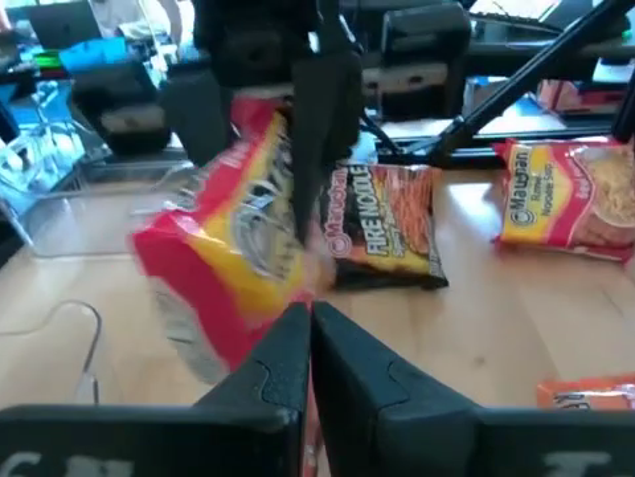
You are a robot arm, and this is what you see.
Tell me the gap between the fingertips and the packet at (569, 179).
Answer:
417 millimeters
